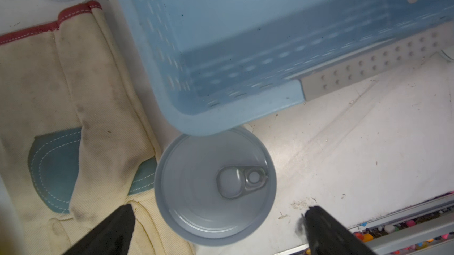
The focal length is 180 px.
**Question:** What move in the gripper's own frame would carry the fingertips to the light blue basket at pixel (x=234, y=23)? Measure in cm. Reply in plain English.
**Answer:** The gripper-frame move from the fingertips to the light blue basket is 1.1 cm right, 8.4 cm up and 11.4 cm forward.

